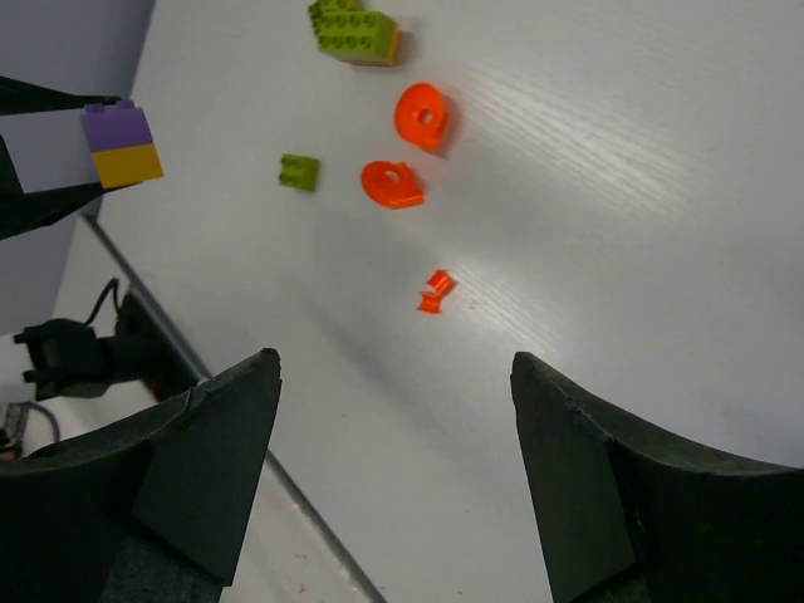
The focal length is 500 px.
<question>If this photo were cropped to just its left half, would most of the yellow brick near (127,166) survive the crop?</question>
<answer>Yes</answer>
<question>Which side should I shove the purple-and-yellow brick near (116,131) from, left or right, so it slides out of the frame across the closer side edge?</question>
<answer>Right</answer>
